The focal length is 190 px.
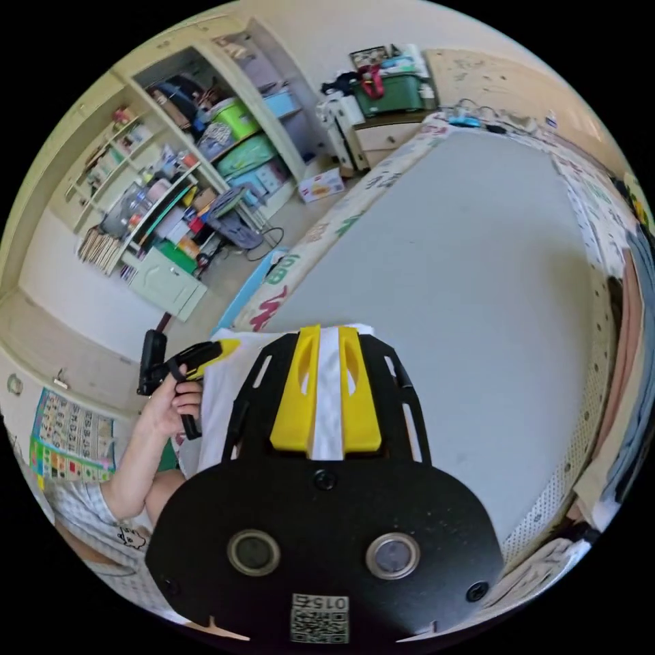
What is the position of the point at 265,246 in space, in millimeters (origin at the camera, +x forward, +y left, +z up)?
(2041, 762, 1047)

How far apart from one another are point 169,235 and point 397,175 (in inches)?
110.25

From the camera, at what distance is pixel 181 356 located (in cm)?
31.0

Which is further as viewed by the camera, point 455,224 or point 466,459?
point 455,224

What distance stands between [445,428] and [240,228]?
2.498 meters

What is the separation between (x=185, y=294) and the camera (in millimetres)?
2088

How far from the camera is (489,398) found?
0.212 meters

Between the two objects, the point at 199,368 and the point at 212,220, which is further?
the point at 212,220

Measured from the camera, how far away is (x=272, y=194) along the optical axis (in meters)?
2.252

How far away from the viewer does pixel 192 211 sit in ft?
6.364

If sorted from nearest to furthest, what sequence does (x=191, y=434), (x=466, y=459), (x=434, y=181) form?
1. (x=466, y=459)
2. (x=191, y=434)
3. (x=434, y=181)

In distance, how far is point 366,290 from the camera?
0.373 m

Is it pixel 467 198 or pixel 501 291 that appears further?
pixel 467 198

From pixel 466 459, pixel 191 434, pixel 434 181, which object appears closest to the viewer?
pixel 466 459

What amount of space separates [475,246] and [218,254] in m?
3.296

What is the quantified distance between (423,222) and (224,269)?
2.627 meters

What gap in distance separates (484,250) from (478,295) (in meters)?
0.120

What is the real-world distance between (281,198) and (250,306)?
8.674 ft

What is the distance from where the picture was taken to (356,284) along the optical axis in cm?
38.9

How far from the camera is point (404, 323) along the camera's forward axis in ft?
1.029

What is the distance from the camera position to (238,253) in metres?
2.295

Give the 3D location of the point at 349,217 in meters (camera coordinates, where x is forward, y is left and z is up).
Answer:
(0.550, -0.058, 0.381)

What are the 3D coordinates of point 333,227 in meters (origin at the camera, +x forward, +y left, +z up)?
(0.559, -0.006, 0.346)
